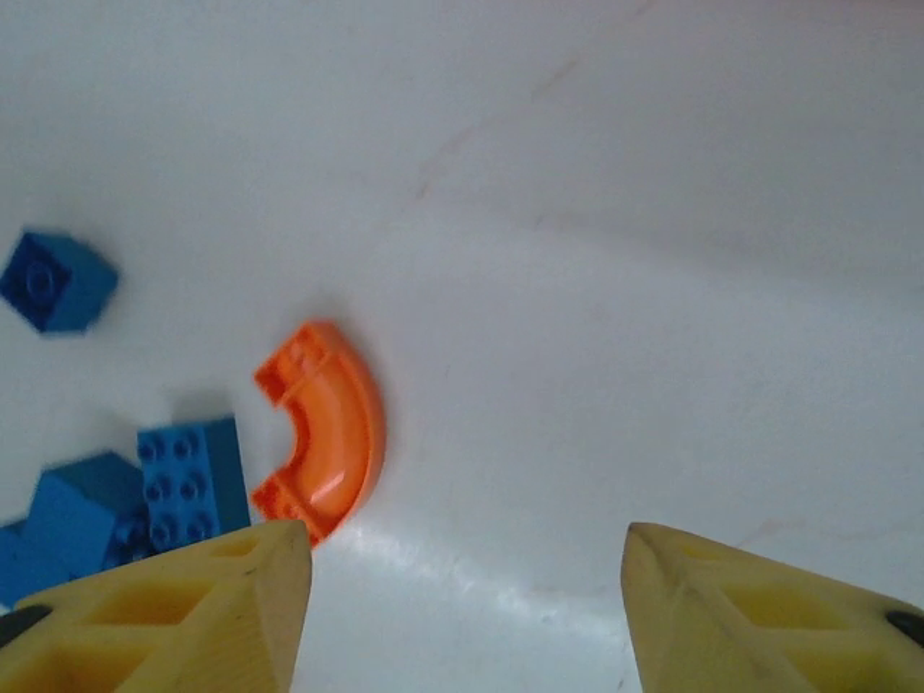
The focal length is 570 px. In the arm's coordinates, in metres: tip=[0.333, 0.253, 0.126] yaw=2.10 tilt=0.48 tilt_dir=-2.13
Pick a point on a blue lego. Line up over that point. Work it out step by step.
Blue lego: at (55, 280)
Spot straight below the gripper: (539, 429)
Offset right in the image ≈ -0.190 m
Offset up in the image ≈ 0.054 m
Image right, in the arm's axes = (cos(yaw), sin(yaw)) = (cos(2.10), sin(2.10)) = (-0.505, 0.863)
Image up, in the arm's axes = (-sin(yaw), cos(yaw)) = (-0.863, -0.505)
Move = offset right * image right + offset up * image up = -0.190 * (-0.505, 0.863) + 0.054 * (-0.863, -0.505) = (0.049, -0.191) m
Target = tip + move = (0.333, 0.253) + (0.049, -0.191) = (0.382, 0.062) m
Length of the move = sqrt(0.049^2 + (-0.191)^2) = 0.197 m
Lined up to begin with (within 0.02 m)? 0.197 >= 0.02, so no
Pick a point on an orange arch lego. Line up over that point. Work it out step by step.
Orange arch lego: at (315, 376)
Spot straight below the gripper: (539, 429)
Offset right in the image ≈ -0.079 m
Offset up in the image ≈ 0.019 m
Image right, in the arm's axes = (cos(yaw), sin(yaw)) = (cos(2.10), sin(2.10)) = (-0.505, 0.863)
Image up, in the arm's axes = (-sin(yaw), cos(yaw)) = (-0.863, -0.505)
Move = offset right * image right + offset up * image up = -0.079 * (-0.505, 0.863) + 0.019 * (-0.863, -0.505) = (0.023, -0.078) m
Target = tip + move = (0.333, 0.253) + (0.023, -0.078) = (0.356, 0.175) m
Length of the move = sqrt(0.023^2 + (-0.078)^2) = 0.081 m
Lined up to begin with (within 0.02 m)? 0.081 >= 0.02, so no
